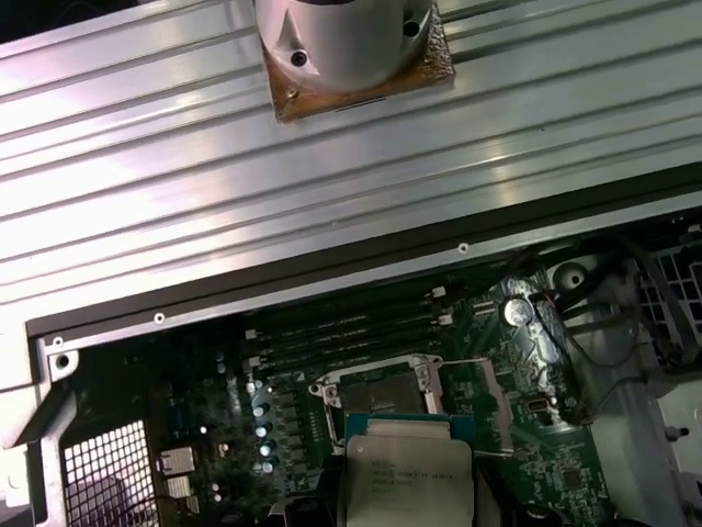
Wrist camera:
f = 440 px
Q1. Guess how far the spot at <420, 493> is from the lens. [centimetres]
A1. 13.9 cm

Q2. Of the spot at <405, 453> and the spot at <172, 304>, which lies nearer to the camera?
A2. the spot at <405, 453>

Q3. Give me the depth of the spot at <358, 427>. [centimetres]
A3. 15.5 cm

